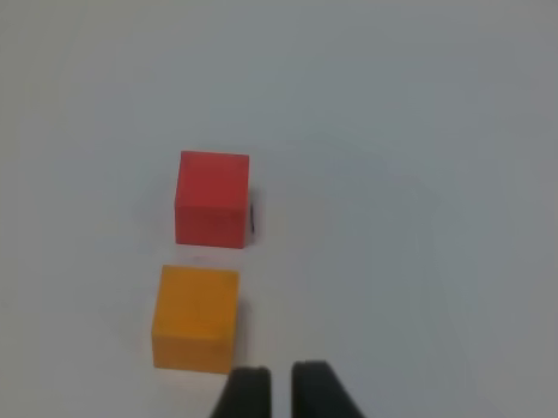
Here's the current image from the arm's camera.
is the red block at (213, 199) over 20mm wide Yep.
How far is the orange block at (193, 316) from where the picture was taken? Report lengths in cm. 36.1cm.
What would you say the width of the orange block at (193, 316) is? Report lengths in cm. 4.0cm.
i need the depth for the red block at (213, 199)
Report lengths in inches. 15.9in.
